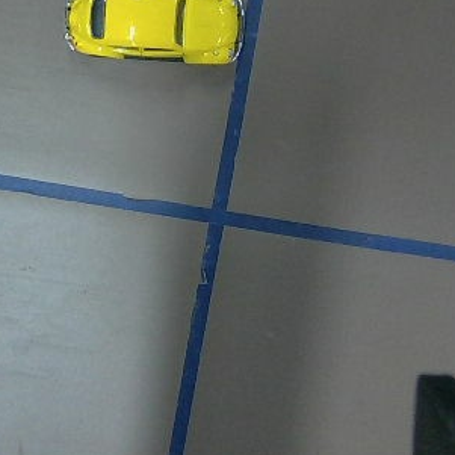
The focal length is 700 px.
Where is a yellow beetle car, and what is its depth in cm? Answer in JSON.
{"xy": [115, 20], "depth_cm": 42.3}
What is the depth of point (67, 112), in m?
0.463
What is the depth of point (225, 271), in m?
0.471
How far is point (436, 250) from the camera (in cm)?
46.8
